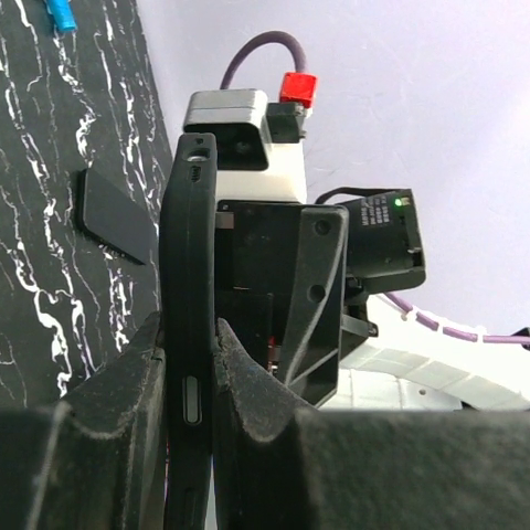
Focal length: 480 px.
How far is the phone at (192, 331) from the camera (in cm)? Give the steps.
Real size ≈ 1.3 cm
Edge pixels: (161, 331), (214, 331)
Apparent size = 214 - 161 = 53 px
Distance from the camera = focal length * real size / apparent size = 480 * 1.3 / 53 = 11.8 cm
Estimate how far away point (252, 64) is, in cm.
70.5
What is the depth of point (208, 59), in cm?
72.3
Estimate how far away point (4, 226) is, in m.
0.39
